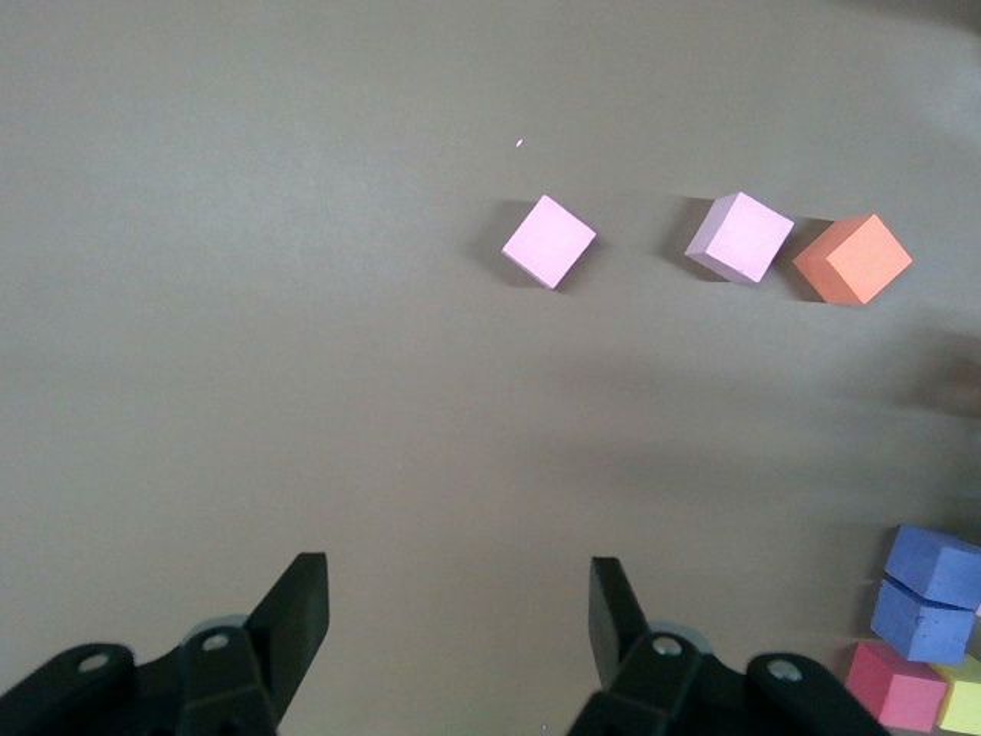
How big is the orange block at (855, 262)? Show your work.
Actual span ≈ 7.8 cm
Edges: (827, 230), (879, 290)
Apparent span = √((879 − 827)² + (290 − 230)²) = 79 px
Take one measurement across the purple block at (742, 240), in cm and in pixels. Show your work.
Actual span ≈ 7.6 cm
Edges: (705, 218), (773, 258)
Apparent span = √((773 − 705)² + (258 − 218)²) = 79 px
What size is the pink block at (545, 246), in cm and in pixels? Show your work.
Actual span ≈ 6.3 cm
Edges: (526, 271), (569, 215)
Apparent span = √((569 − 526)² + (271 − 215)²) = 71 px
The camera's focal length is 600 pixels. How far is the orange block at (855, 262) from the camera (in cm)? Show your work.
Distance from the camera = focal length × actual span ÷ apparent span = 600 × 7.8 ÷ 79 = 59.2 cm
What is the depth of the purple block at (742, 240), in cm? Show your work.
Distance from the camera = focal length × actual span ÷ apparent span = 600 × 7.6 ÷ 79 = 57.7 cm
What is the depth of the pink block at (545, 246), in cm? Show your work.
Distance from the camera = focal length × actual span ÷ apparent span = 600 × 6.3 ÷ 71 = 53.2 cm
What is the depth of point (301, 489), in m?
0.633
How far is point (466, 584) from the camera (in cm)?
65.5
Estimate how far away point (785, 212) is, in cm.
60.3
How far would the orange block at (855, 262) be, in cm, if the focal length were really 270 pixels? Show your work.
Distance from the camera = focal length × actual span ÷ apparent span = 270 × 7.8 ÷ 79 = 26.7 cm
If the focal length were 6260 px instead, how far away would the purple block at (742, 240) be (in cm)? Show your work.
Distance from the camera = focal length × actual span ÷ apparent span = 6260 × 7.6 ÷ 79 = 602.2 cm
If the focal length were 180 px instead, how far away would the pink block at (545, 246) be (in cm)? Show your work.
Distance from the camera = focal length × actual span ÷ apparent span = 180 × 6.3 ÷ 71 = 16.0 cm
